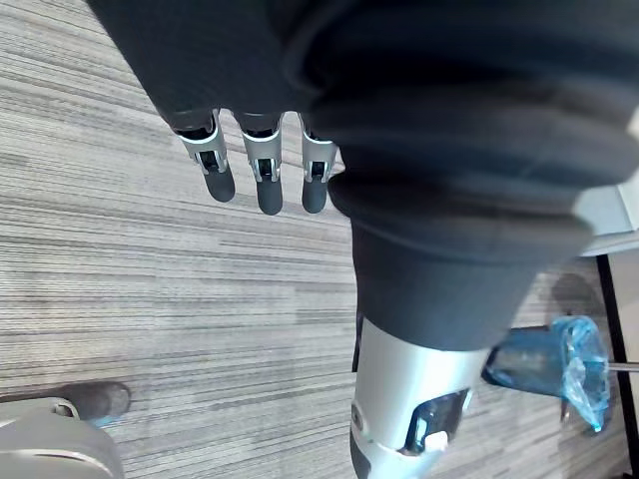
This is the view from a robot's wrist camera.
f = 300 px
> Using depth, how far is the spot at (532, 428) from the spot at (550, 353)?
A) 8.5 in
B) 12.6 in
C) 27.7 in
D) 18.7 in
D) 18.7 in
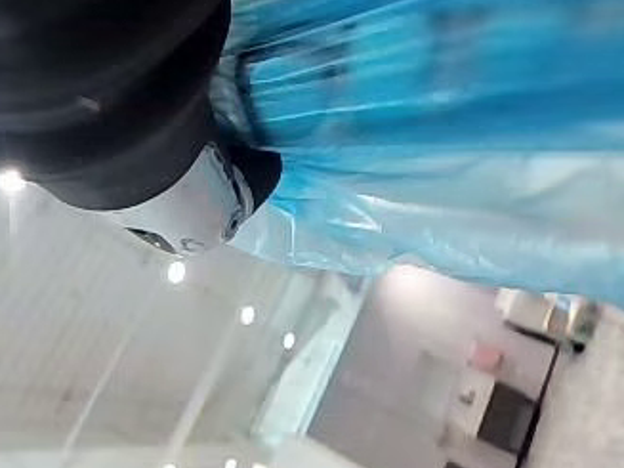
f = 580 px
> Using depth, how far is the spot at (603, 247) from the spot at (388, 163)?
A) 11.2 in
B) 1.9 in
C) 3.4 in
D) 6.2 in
B) 1.9 in
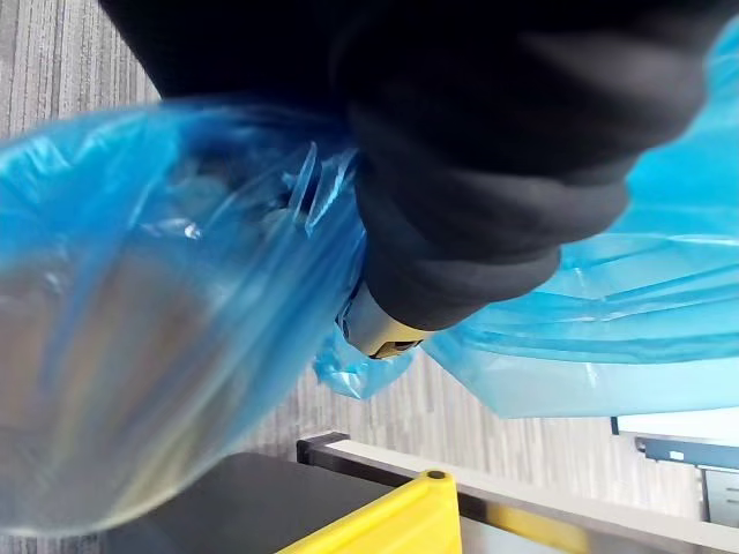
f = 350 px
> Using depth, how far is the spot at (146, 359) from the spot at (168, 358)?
0.3 in
